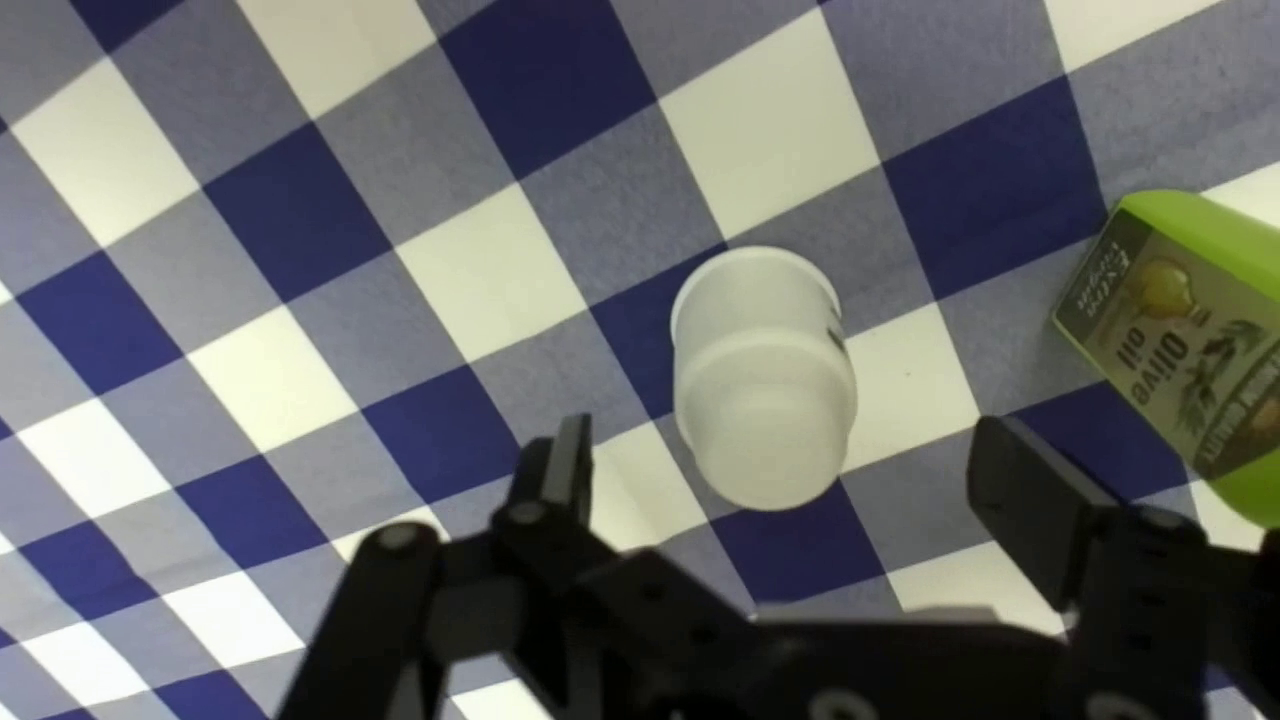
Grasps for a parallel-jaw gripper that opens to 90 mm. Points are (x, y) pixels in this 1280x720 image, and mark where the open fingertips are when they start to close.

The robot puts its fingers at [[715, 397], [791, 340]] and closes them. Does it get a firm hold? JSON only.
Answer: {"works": false, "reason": "too_narrow"}

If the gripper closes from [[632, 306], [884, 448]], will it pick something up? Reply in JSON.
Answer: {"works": true}

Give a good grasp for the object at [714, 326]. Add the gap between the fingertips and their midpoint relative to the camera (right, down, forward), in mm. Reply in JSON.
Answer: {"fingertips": [[630, 365], [902, 366]], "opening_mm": 62, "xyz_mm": [28, 1, 171]}

